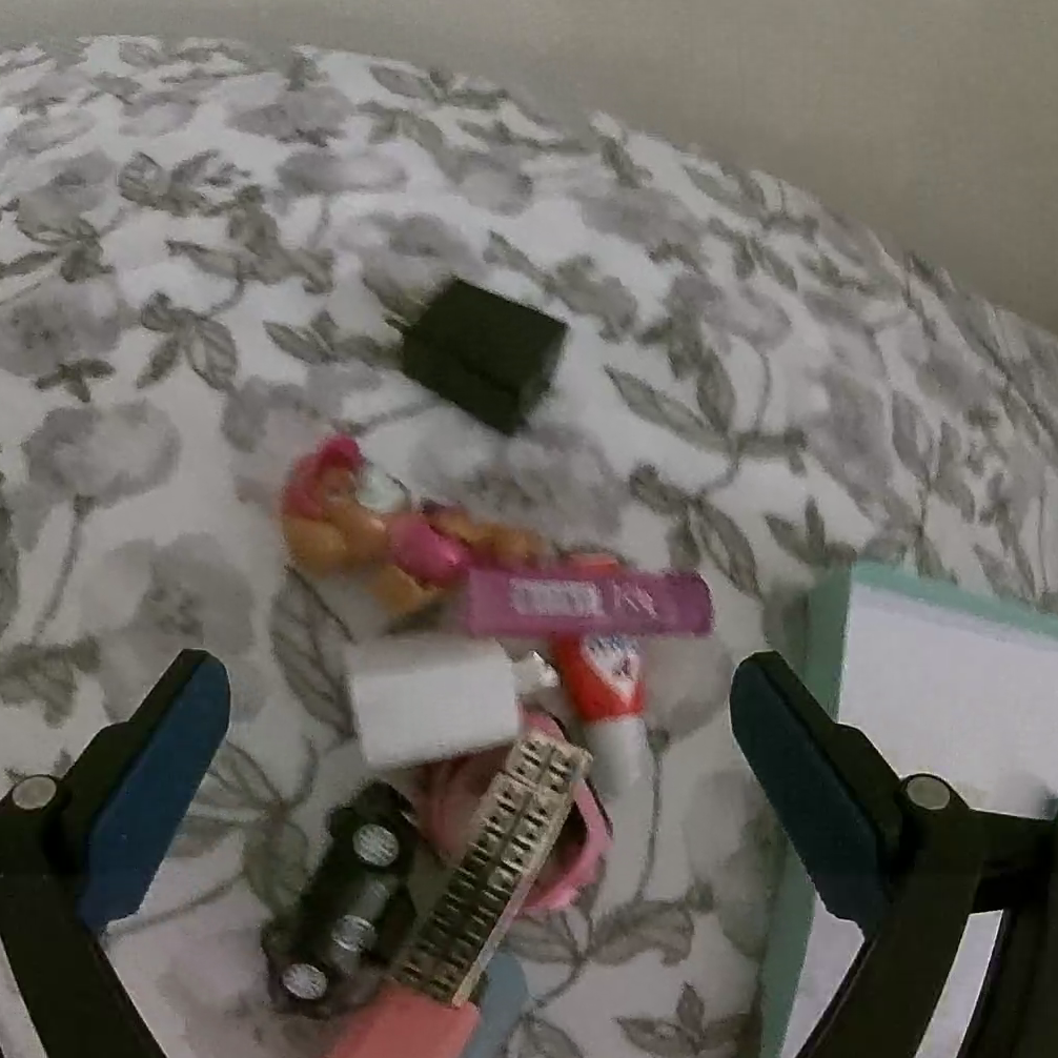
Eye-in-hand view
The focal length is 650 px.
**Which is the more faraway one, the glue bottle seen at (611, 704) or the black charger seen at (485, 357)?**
It would be the black charger.

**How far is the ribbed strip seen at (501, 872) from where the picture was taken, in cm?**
The ribbed strip seen at (501, 872) sits about 14.3 cm away.

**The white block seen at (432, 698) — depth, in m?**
Roughly 0.157 m from the viewpoint.

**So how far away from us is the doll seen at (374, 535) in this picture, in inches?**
Looks like 7.2 in.

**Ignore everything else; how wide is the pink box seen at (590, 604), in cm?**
1.9 cm

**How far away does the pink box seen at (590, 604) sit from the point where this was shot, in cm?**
Its depth is about 18.5 cm.

